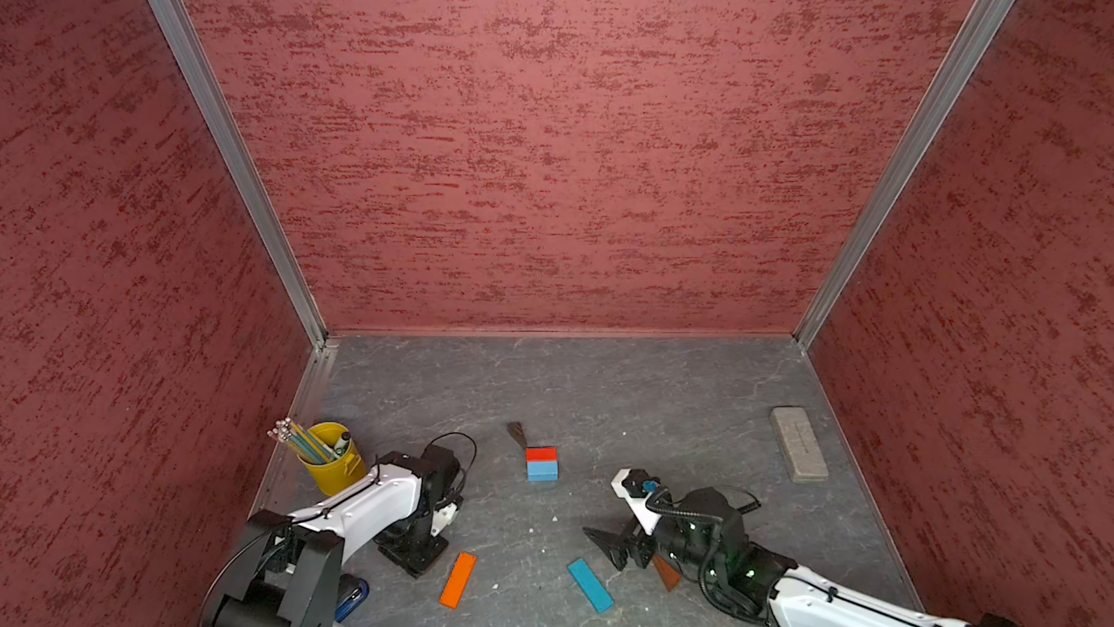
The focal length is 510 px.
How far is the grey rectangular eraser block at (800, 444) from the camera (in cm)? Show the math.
Actual size ≈ 16.1 cm
Opposite edges: (786, 407), (813, 480)
Size in pixels = √((813 - 786)² + (480 - 407)²) = 78 px
Distance = focal length · actual size / size in pixels = 510 · 16.1 / 78 = 105.3 cm
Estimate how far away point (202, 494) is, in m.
0.851
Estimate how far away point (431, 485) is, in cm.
67.6
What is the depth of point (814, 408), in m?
1.104
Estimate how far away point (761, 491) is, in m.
0.978
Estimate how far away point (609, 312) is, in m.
1.212
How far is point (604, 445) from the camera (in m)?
1.043
